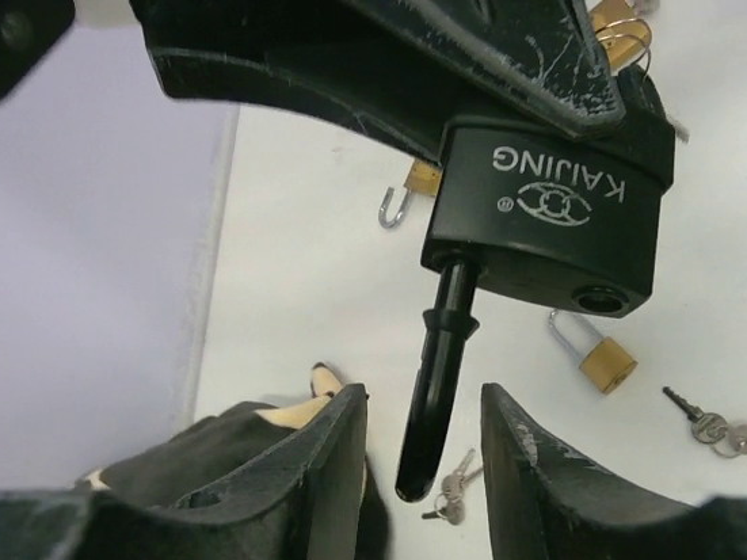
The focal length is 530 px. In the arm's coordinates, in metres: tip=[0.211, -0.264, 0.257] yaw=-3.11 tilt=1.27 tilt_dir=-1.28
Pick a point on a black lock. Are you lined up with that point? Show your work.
Black lock: at (547, 217)
Spot straight below the gripper: (671, 439)
Offset right in the image ≈ 0.052 m (as if seen from straight overhead; perspective puts the point's pixel left of the landing spot)
Offset up in the image ≈ 0.028 m
Image right, in the arm's axes = (cos(yaw), sin(yaw)) = (cos(-3.11), sin(-3.11)) = (-1.000, -0.032)
Image up, in the arm's axes = (-sin(yaw), cos(yaw)) = (0.032, -1.000)
Move = offset right × image right + offset up × image up = 0.052 × (-1.000, -0.032) + 0.028 × (0.032, -1.000) = (-0.051, -0.030) m
New position = tip + move = (0.211, -0.264) + (-0.051, -0.030) = (0.160, -0.294) m
Distance to move = √((-0.051)² + (-0.030)²) = 0.059 m
Lined up (within 0.02 m)? 0.059 ≥ 0.02, so no
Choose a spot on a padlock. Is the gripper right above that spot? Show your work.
Padlock: at (606, 365)
Spot straight below the gripper: (671, 439)
Offset right in the image ≈ -0.030 m
Offset up in the image ≈ 0.049 m
Image right, in the arm's axes = (cos(yaw), sin(yaw)) = (cos(-3.11), sin(-3.11)) = (-1.000, -0.032)
Image up, in the arm's axes = (-sin(yaw), cos(yaw)) = (0.032, -1.000)
Move = offset right × image right + offset up × image up = -0.030 × (-1.000, -0.032) + 0.049 × (0.032, -1.000) = (0.032, -0.048) m
New position = tip + move = (0.211, -0.264) + (0.032, -0.048) = (0.243, -0.312) m
Distance to move = √(0.032² + (-0.048)²) = 0.058 m
Lined up (within 0.02 m)? 0.058 ≥ 0.02, so no
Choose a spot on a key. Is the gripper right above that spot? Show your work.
Key: at (709, 427)
Spot straight below the gripper: (671, 439)
Offset right in the image ≈ 0.023 m
Offset up in the image ≈ 0.005 m
Image right, in the arm's axes = (cos(yaw), sin(yaw)) = (cos(-3.11), sin(-3.11)) = (-1.000, -0.032)
Image up, in the arm's axes = (-sin(yaw), cos(yaw)) = (0.032, -1.000)
Move = offset right × image right + offset up × image up = 0.023 × (-1.000, -0.032) + 0.005 × (0.032, -1.000) = (-0.023, -0.006) m
New position = tip + move = (0.211, -0.264) + (-0.023, -0.006) = (0.188, -0.270) m
Distance to move = √((-0.023)² + (-0.006)²) = 0.024 m
Lined up (within 0.02 m)? 0.024 ≥ 0.02, so no
